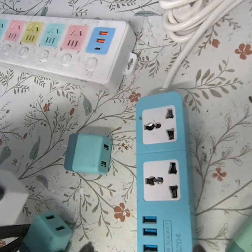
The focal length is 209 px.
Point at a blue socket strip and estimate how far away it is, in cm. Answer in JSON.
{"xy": [162, 187], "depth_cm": 18.9}
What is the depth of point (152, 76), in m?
0.25
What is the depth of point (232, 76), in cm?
21.9
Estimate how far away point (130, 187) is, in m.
0.23
